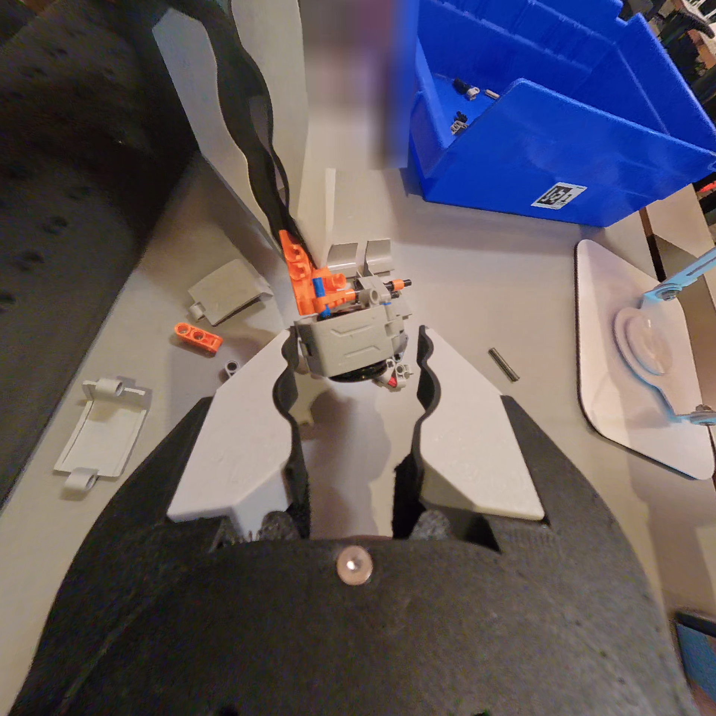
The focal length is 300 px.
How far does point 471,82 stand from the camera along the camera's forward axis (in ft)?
1.16

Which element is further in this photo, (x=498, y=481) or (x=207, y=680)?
(x=498, y=481)

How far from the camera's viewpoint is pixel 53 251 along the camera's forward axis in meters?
0.14

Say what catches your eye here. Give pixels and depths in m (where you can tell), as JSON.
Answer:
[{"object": "grey block", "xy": [348, 345], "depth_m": 0.125}, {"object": "white base plate", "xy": [635, 426], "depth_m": 0.266}, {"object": "light grey flat panel", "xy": [102, 430], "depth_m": 0.138}, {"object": "dark axle", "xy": [503, 364], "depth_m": 0.235}, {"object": "grey curved panel", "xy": [228, 290], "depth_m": 0.165}, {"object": "small grey connector", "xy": [231, 366]}]

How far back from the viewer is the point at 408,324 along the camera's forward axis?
22.2cm

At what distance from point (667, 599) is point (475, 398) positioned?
28.6cm

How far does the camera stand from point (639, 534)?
23.2 cm

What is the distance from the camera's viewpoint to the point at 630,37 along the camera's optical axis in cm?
33.4

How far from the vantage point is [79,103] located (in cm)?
16.5

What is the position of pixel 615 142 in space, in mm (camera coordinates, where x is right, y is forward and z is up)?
(197, 229, 165)

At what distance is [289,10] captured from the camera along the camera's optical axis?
96 mm

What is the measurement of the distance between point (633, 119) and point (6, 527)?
60.0 centimetres

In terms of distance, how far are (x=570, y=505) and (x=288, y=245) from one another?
0.13m

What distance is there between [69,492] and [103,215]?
0.436ft

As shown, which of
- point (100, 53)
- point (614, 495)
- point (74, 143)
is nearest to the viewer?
point (74, 143)

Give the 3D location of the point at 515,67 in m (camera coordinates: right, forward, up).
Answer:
(0.182, 0.348, 0.336)

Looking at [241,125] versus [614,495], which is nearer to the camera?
[241,125]

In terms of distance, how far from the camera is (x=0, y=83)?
0.15 metres
